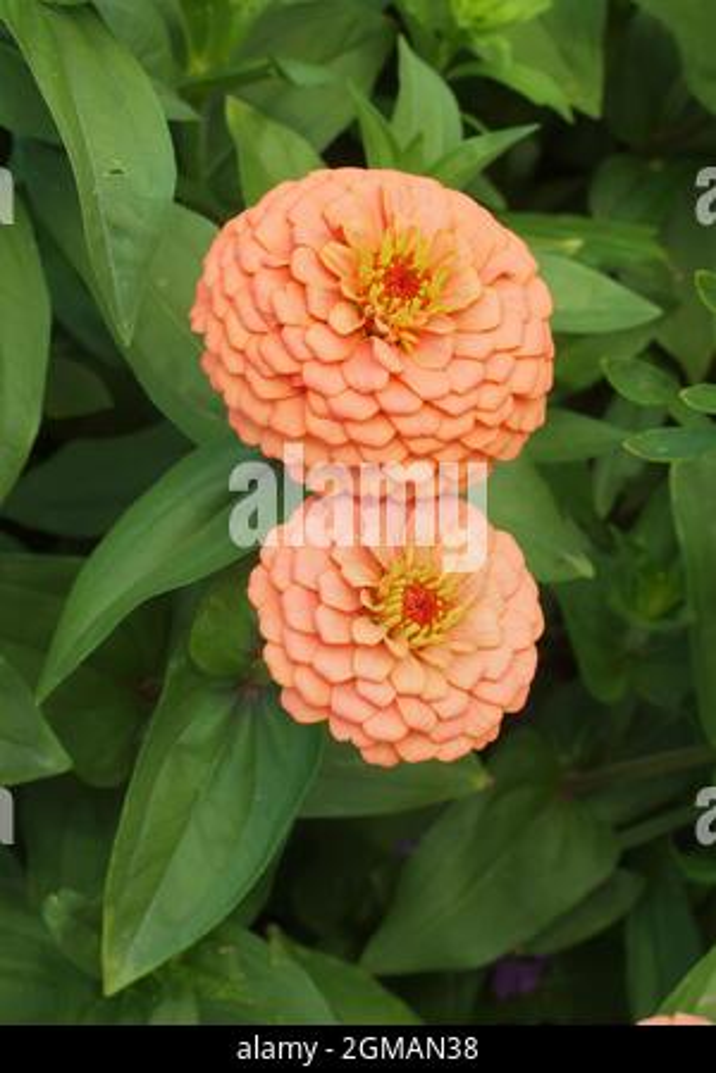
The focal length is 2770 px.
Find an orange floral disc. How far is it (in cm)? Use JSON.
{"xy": [373, 325], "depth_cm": 68.6}
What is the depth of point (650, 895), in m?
0.904
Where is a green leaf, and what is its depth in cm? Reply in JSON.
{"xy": [199, 819], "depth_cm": 72.6}
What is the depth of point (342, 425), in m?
0.675
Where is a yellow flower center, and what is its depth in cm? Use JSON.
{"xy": [399, 287], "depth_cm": 68.3}
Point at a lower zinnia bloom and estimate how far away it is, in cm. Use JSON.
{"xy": [397, 637], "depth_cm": 67.7}
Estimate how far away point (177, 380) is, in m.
0.756
